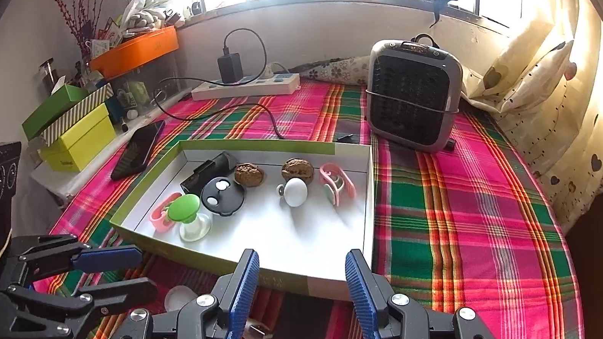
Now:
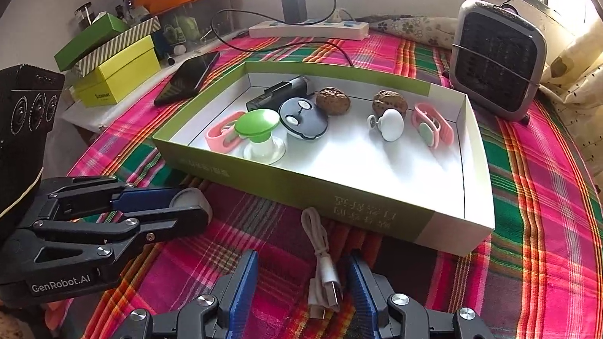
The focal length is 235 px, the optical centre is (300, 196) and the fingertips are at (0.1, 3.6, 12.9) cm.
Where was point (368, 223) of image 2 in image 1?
[268, 284]
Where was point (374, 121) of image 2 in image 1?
[283, 190]
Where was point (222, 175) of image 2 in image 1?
[163, 253]
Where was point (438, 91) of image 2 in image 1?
[343, 148]
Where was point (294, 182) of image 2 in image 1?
[211, 260]
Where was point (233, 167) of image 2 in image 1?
[169, 248]
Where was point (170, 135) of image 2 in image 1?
[121, 220]
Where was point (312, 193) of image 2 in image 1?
[222, 268]
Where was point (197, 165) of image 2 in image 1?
[145, 244]
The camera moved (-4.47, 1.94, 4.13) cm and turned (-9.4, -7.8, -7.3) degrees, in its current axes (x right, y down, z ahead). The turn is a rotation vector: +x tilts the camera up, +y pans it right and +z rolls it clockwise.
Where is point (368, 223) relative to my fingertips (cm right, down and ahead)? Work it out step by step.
Same point in image 1: (268, 284)
Lens distortion: small
Without the rotation = (268, 284) rotated by (9.4, 7.8, 7.3) degrees = (293, 239)
Parallax in x = 293 - 368 = -75 px
Pixels from centre = 293 - 300 = -7 px
Depth = (focal length * move right - pixels from centre * move ahead) / parallax = (235 * (-4.47) - (-7) * 4.13) / (-75) = (-1050.45 - (-28.91)) / (-75) = -1021.54 / (-75) = 13.6 cm
Right of the camera: about 4.1 cm
Down from the camera: about 1.6 cm
From the fingertips = (right, down, depth) - fingertips = (4.1, 1.6, 13.6) - (0.1, 3.6, 12.9) = (4.0, -2.0, 0.7) cm
Between the fingers? no
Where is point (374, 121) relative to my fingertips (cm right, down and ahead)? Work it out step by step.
Same point in image 1: (283, 190)
Lens distortion: too large to triangulate
Estimated depth: about 18.4 cm
Right of the camera: about 6.3 cm
Down from the camera: about -6.3 cm
From the fingertips = (right, down, depth) - fingertips = (6.3, -6.3, 18.4) - (0.1, 3.6, 12.9) = (6.2, -9.9, 5.5) cm
Between the fingers? no
